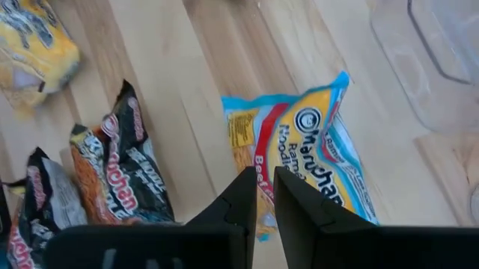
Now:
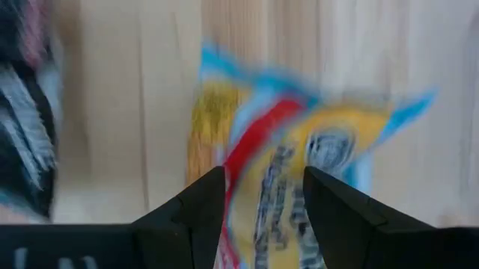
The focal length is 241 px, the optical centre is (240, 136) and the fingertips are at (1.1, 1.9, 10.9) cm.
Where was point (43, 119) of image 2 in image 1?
[151, 165]
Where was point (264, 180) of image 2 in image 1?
[280, 146]
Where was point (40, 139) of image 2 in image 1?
[153, 175]
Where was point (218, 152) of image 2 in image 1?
[251, 147]
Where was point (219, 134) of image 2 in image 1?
[248, 137]
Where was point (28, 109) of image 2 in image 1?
[144, 161]
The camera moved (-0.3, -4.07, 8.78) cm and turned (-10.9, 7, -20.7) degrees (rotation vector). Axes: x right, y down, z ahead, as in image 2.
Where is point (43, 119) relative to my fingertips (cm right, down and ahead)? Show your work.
In image 1: (151, 165)
Lens distortion: small
With the camera's turn undone = (151, 165) rotated by (10.9, -7, 20.7) degrees = (119, 79)
Disparity in x = 119 - 43 = 76 px
Pixels from centre = 119 - 240 = -121 px
Depth = (focal length × move right - pixels from centre × move ahead) / disparity = (241 × (-0.3) - (-121) × 8.78) / 76 = (-72.3 - (-1062.38)) / 76 = 990.08 / 76 = 13.0 cm
Right of the camera ≈ -10.8 cm
Down from the camera ≈ -0.9 cm
From the fingertips = (right, down, depth) - fingertips = (-10.8, -0.9, 13.0) - (1.1, 1.9, 10.9) = (-11.9, -2.8, 2.1) cm
Between the fingers? no
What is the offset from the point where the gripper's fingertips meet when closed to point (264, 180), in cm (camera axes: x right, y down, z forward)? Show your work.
In image 1: (280, 146)
Lens distortion: small
With the camera's turn undone = (280, 146) rotated by (10.9, -7, 20.7) degrees = (253, 109)
Disparity in y = 109 - 180 = -71 px
Pixels from centre = 109 - 136 = -27 px
Depth = (focal length × move down - pixels from centre × move ahead) / disparity = (241 × (-4.07) - (-27) × 8.78) / (-71) = (-980.87 - (-237.06)) / (-71) = -743.81 / (-71) = 10.5 cm
Right of the camera = (x - centre x) × depth / focal length = (264 - 240) × 10.5 / 241 = 1.0 cm
Down from the camera = (y - centre y) × depth / focal length = (180 - 136) × 10.5 / 241 = 1.9 cm
From the fingertips = (right, down, depth) - fingertips = (1.0, 1.9, 10.5) - (1.1, 1.9, 10.9) = (-0.1, 0.0, -0.4) cm
Between the fingers? yes
